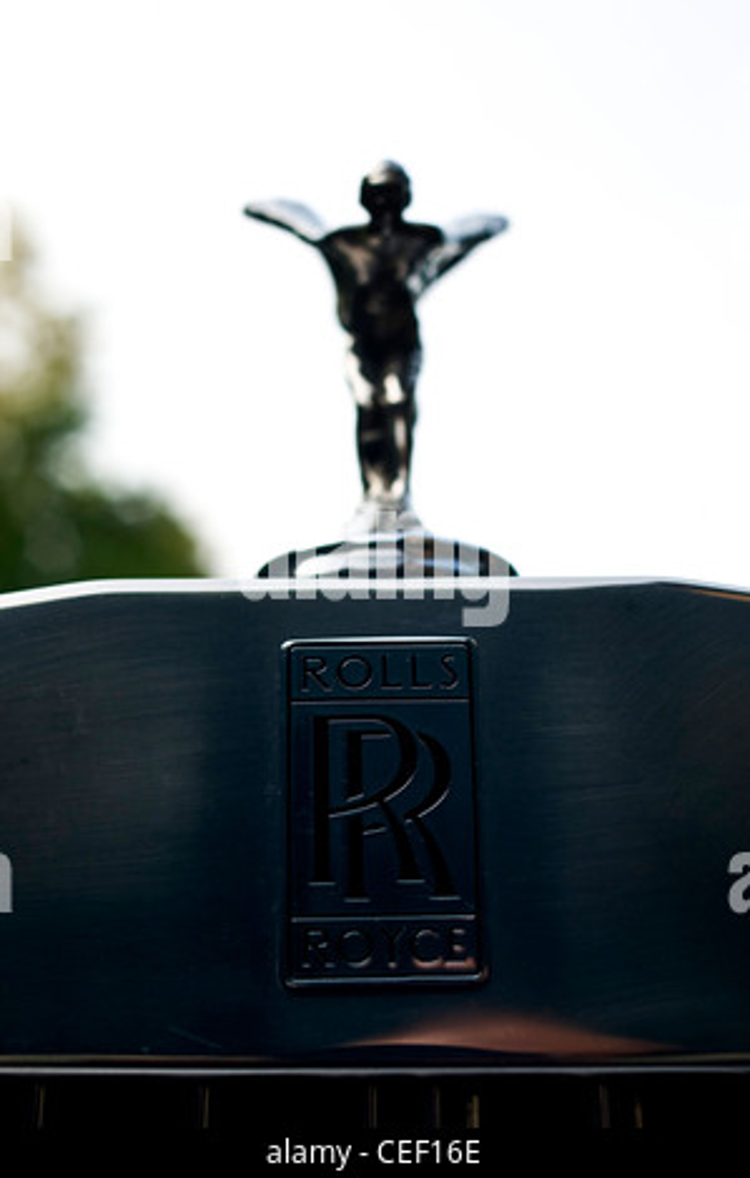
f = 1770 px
Operator: Is the hood ornament bigger than the black enamel badge, or the other way around?
Robot: The hood ornament.
Operator: To grasp the black enamel badge, what opening width is needed?
Robot: 0.039m.
Operator: How long would a straight line from the hood ornament seen at (382, 372) to the black enamel badge seen at (382, 813) be?
Robot: 0.170m.
